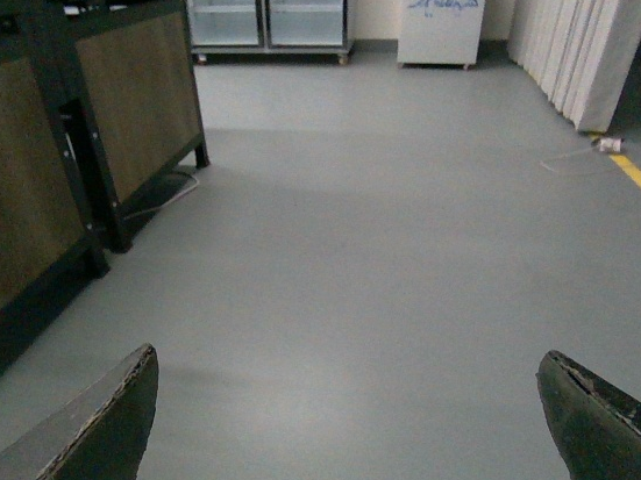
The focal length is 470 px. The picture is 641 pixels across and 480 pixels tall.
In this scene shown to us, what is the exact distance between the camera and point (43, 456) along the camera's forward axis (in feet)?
0.21

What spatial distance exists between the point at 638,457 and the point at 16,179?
1.09 meters

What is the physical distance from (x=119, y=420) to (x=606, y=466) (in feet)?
0.28

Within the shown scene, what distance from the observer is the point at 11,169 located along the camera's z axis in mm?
905

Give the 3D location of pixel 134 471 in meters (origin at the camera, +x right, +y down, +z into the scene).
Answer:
(-0.036, 0.044, 0.086)

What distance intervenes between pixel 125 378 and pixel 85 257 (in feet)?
3.94

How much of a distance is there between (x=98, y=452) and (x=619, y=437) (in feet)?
0.28

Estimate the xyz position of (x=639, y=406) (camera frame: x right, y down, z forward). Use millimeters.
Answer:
(55, 29, 79)

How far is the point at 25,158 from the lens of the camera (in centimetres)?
94.1

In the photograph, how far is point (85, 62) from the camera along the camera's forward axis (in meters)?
1.09

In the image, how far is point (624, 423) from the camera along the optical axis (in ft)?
0.25

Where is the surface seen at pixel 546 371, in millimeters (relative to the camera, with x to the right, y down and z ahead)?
(47, 28, 97)

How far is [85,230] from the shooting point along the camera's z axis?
1.12 m

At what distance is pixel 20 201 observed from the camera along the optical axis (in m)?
0.93

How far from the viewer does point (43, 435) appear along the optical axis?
0.07 metres

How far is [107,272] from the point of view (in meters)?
1.16
